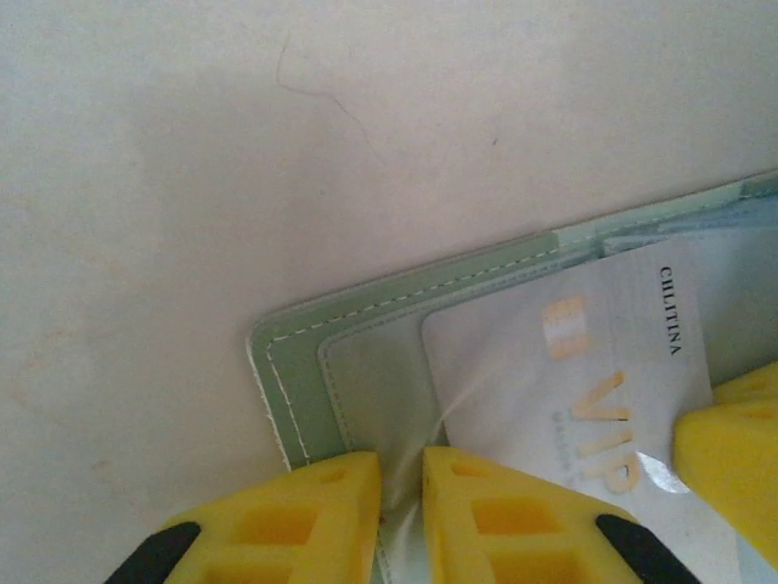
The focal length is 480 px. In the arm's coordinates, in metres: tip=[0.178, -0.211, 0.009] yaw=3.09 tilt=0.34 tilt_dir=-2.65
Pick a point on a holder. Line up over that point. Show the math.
Holder: at (292, 347)
Going straight down, the gripper lands at: (397, 469)
Offset right in the image ≈ -0.019 m
Offset up in the image ≈ 0.030 m
Image right, in the arm's axes = (cos(yaw), sin(yaw)) = (cos(3.09), sin(3.09)) = (-0.999, 0.052)
Image up, in the arm's axes = (-sin(yaw), cos(yaw)) = (-0.052, -0.999)
Move = offset right × image right + offset up × image up = -0.019 × (-0.999, 0.052) + 0.030 × (-0.052, -0.999) = (0.017, -0.031) m
New position = tip + move = (0.178, -0.211) + (0.017, -0.031) = (0.195, -0.242) m
Distance to move = √(0.017² + (-0.031)²) = 0.035 m
Lined up before moving (within 0.02 m)? 0.035 ≥ 0.02, so no
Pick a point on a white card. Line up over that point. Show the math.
White card: at (571, 365)
Going straight down, the gripper lands at: (397, 469)
Offset right in the image ≈ 0.034 m
Offset up in the image ≈ 0.020 m
Image right, in the arm's axes = (cos(yaw), sin(yaw)) = (cos(3.09), sin(3.09)) = (-0.999, 0.052)
Image up, in the arm's axes = (-sin(yaw), cos(yaw)) = (-0.052, -0.999)
Move = offset right × image right + offset up × image up = 0.034 × (-0.999, 0.052) + 0.020 × (-0.052, -0.999) = (-0.035, -0.018) m
New position = tip + move = (0.178, -0.211) + (-0.035, -0.018) = (0.143, -0.229) m
Distance to move = √((-0.035)² + (-0.018)²) = 0.039 m
Lined up before moving (within 0.02 m)? 0.039 ≥ 0.02, so no
